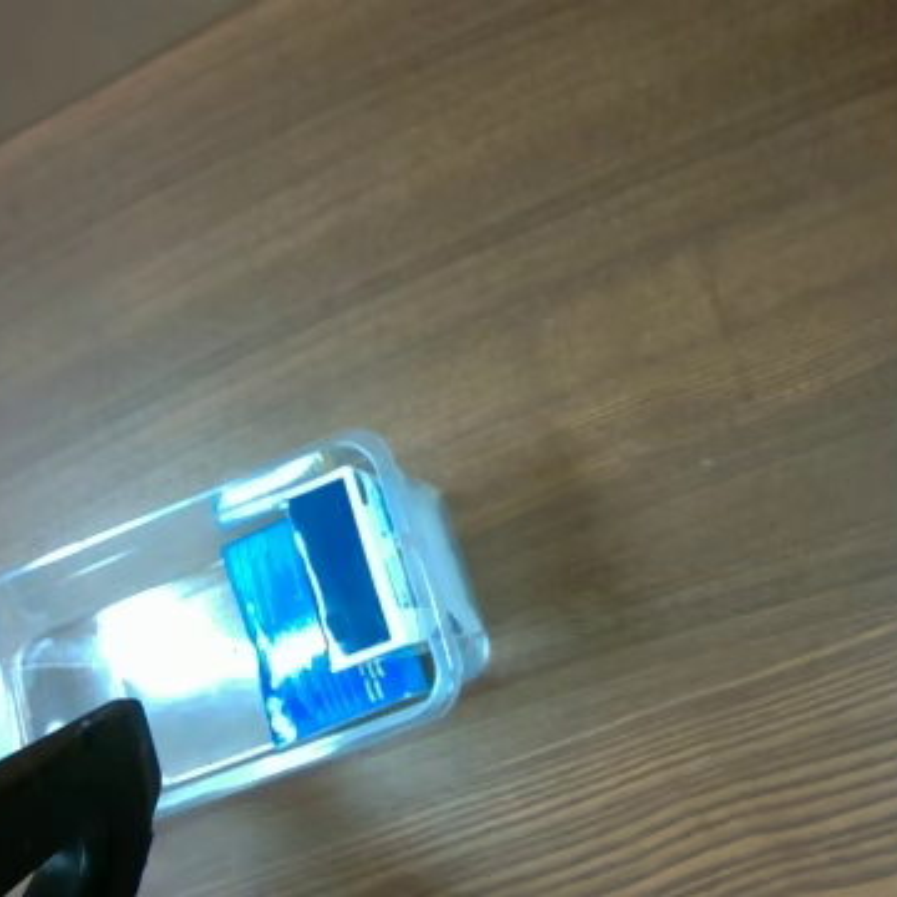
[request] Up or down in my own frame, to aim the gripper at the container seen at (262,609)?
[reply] down
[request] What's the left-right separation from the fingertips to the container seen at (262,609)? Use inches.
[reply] 6.2 in left
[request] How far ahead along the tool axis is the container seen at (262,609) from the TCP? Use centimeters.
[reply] about 27.3 cm
